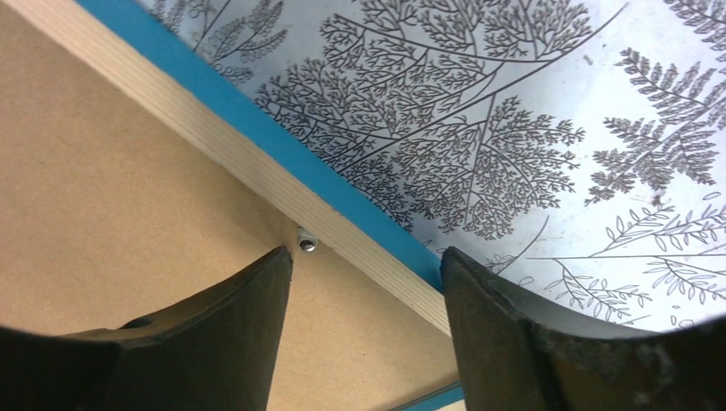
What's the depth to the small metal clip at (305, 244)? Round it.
15 cm.
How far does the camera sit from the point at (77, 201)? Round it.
15 cm.
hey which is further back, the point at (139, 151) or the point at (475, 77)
The point at (139, 151).
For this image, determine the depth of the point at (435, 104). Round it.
12 cm.
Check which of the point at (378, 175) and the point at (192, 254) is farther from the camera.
The point at (192, 254).
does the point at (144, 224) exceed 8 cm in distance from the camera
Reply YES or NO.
YES.
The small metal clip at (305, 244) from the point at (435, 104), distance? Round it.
8 cm.
